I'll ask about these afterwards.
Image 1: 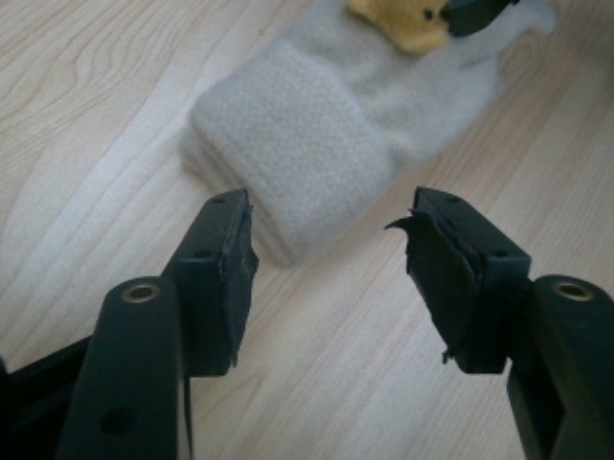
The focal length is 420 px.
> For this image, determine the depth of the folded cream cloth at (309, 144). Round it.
16cm
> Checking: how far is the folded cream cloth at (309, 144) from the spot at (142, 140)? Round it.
8cm
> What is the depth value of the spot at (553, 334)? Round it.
6cm
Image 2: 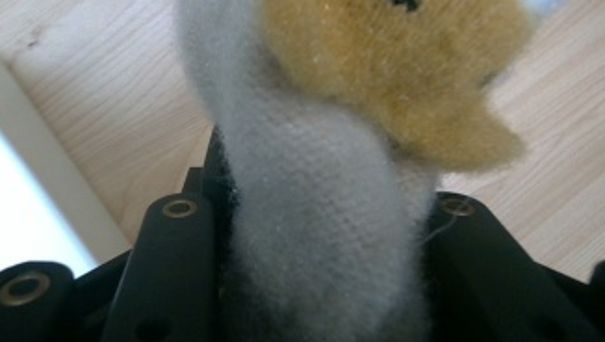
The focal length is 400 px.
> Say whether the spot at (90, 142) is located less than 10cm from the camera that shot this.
no
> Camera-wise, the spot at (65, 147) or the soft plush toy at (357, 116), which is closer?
the soft plush toy at (357, 116)
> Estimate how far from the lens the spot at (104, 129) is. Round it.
22cm
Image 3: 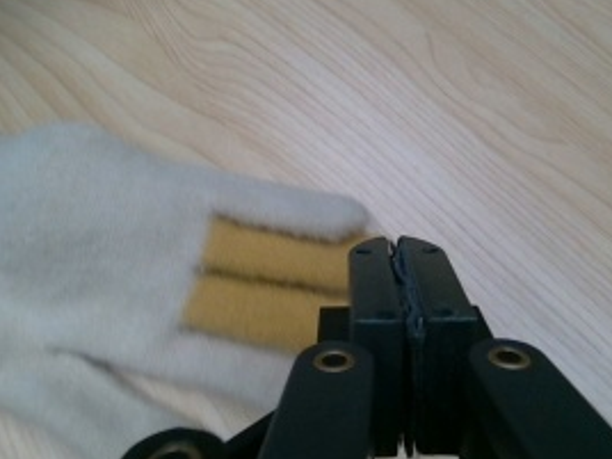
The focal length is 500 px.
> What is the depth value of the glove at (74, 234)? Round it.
17cm
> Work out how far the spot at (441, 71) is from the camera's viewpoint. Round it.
21cm
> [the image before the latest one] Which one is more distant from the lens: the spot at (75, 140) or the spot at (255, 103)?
the spot at (75, 140)
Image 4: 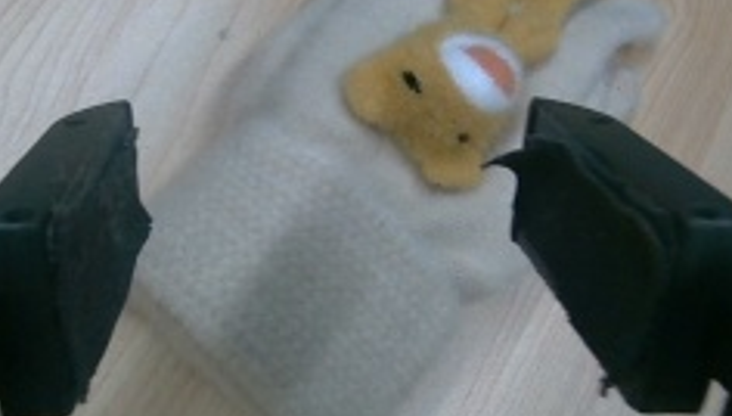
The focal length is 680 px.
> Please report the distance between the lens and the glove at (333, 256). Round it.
15cm
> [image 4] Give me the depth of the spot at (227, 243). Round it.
15cm
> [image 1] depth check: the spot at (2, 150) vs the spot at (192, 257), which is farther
the spot at (2, 150)
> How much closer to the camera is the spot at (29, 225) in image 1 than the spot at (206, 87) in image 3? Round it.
5cm
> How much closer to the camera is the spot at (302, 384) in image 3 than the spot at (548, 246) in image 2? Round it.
21cm
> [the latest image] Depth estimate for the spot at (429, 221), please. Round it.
16cm
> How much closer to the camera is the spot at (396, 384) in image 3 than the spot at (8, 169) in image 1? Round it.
10cm
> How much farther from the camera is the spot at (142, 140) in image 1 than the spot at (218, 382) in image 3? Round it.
4cm
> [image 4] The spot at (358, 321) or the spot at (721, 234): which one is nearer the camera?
the spot at (721, 234)
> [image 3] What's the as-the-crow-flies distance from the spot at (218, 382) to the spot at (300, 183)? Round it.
8cm
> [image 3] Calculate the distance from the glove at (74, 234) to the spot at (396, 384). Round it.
13cm
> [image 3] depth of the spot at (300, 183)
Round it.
19cm
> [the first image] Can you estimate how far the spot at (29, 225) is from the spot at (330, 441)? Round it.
15cm
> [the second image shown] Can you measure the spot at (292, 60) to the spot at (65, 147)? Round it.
20cm
